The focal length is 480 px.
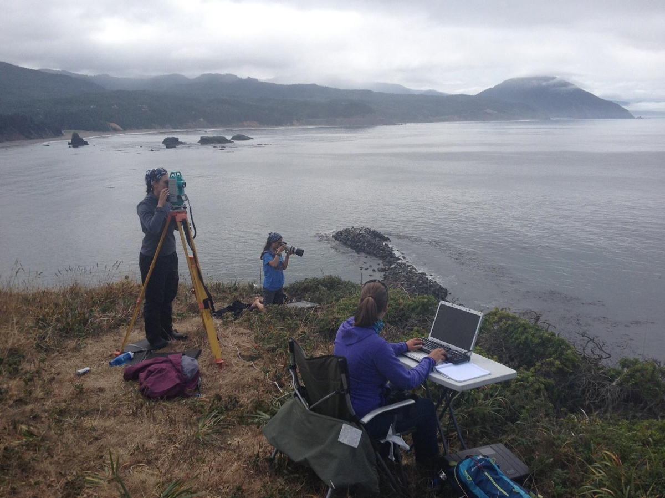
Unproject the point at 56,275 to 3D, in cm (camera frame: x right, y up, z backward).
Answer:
(-773, -74, -1349)

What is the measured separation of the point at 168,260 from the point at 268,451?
105 inches

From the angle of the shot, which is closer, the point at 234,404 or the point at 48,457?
the point at 48,457

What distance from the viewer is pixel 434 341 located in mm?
3914

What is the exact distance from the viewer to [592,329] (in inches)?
431

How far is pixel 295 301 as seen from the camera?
387 inches

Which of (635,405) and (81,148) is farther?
(81,148)

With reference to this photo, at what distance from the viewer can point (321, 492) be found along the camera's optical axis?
330 centimetres

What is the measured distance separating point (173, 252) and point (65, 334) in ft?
5.87

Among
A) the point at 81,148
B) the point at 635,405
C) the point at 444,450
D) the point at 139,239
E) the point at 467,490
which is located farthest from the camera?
the point at 81,148

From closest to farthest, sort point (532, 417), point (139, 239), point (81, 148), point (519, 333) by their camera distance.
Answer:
point (532, 417) → point (519, 333) → point (139, 239) → point (81, 148)

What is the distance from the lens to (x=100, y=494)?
3.14m

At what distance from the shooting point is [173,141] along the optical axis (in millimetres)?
69688

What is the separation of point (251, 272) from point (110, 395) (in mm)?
10131

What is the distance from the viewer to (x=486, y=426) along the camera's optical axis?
431cm

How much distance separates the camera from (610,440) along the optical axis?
146 inches

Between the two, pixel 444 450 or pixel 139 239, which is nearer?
pixel 444 450

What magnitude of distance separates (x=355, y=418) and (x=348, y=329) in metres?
0.59

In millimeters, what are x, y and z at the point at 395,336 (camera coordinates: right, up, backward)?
(868, -1204, -6637)

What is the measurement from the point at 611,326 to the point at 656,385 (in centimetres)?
587

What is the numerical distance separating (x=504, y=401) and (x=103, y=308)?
5.38 metres

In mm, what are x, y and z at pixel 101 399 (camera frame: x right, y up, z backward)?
(-2146, -1396, -4461)

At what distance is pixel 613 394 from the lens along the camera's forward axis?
230 inches
